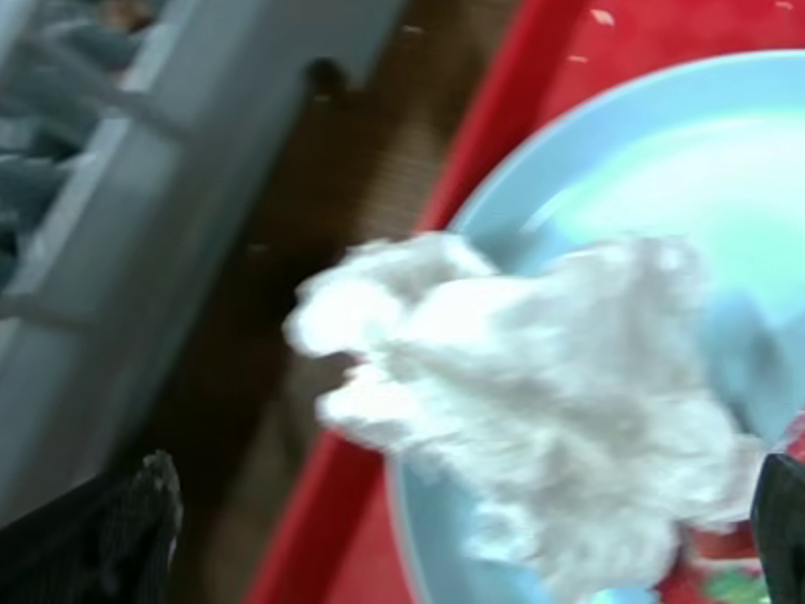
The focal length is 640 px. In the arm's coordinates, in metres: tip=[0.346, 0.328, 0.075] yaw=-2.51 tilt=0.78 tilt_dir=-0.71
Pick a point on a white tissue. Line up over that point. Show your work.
White tissue: pixel (524, 386)
Where the gripper would land: (504, 479)
Offset right in the image ≈ 0.006 m
Offset up in the image ≈ 0.018 m
Image right, in the arm's axes = (cos(yaw), sin(yaw)) = (cos(-2.51), sin(-2.51)) = (-0.807, -0.590)
Image up, in the arm's axes = (-sin(yaw), cos(yaw)) = (0.590, -0.807)
Move = offset right · image right + offset up · image up = 0.006 · (-0.807, -0.590) + 0.018 · (0.590, -0.807) = (0.006, -0.018) m
Goal = tip + move = (0.346, 0.328) + (0.006, -0.018) = (0.352, 0.310) m
Distance to move = √(0.006² + (-0.018)²) = 0.019 m
Lined up before the move (within 0.02 m)? 0.019 < 0.02, so yes
